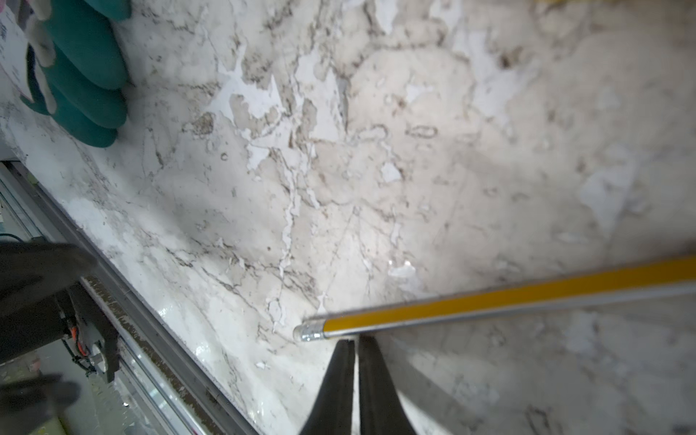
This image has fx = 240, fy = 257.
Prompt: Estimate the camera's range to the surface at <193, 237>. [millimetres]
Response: Somewhere near 146 millimetres.

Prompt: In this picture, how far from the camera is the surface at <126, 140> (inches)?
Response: I'd estimate 6.4 inches.

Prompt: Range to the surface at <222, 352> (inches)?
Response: About 6.2 inches from the camera.

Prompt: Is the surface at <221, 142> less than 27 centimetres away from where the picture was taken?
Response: Yes

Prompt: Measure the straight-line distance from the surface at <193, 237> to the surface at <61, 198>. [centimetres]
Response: It's about 23.8 centimetres.

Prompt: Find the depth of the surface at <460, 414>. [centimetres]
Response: 8.5 centimetres.

